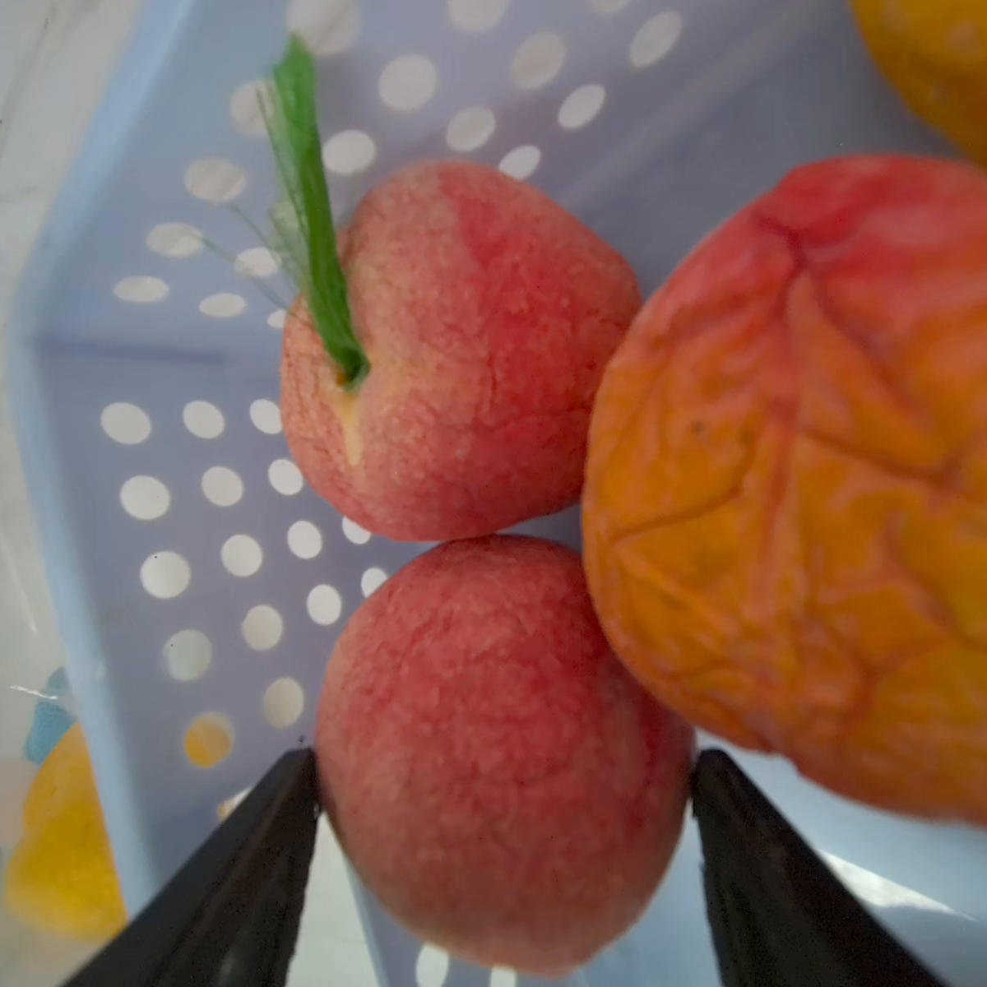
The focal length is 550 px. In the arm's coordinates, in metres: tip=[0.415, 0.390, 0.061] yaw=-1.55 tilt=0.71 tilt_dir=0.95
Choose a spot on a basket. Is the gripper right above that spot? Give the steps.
Basket: pixel (149, 519)
Spot straight below the gripper: (504, 788)
Offset right in the image ≈ -0.066 m
Offset up in the image ≈ 0.040 m
Image right, in the arm's axes = (cos(yaw), sin(yaw)) = (cos(-1.55), sin(-1.55)) = (0.021, -1.000)
Image up, in the arm's axes = (-sin(yaw), cos(yaw)) = (1.000, 0.021)
Move = offset right × image right + offset up × image up = -0.066 × (0.021, -1.000) + 0.040 × (1.000, 0.021) = (0.039, 0.067) m
Target = tip + move = (0.415, 0.390) + (0.039, 0.067) = (0.454, 0.457) m
Length of the move = √(0.039² + 0.067²) = 0.078 m
Lined up (within 0.02 m)? 0.078 ≥ 0.02, so no
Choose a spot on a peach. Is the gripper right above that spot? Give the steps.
Peach: pixel (505, 766)
Spot straight below the gripper: (504, 788)
Offset right in the image ≈ 0.012 m
Offset up in the image ≈ 0.016 m
Image right, in the arm's axes = (cos(yaw), sin(yaw)) = (cos(-1.55), sin(-1.55)) = (0.021, -1.000)
Image up, in the arm's axes = (-sin(yaw), cos(yaw)) = (1.000, 0.021)
Move = offset right × image right + offset up × image up = 0.012 × (0.021, -1.000) + 0.016 × (1.000, 0.021) = (0.016, -0.012) m
Target = tip + move = (0.415, 0.390) + (0.016, -0.012) = (0.431, 0.378) m
Length of the move = √(0.016² + (-0.012)²) = 0.02000 m
Lined up (within 0.02 m)? 0.02000 ≥ 0.02, so no
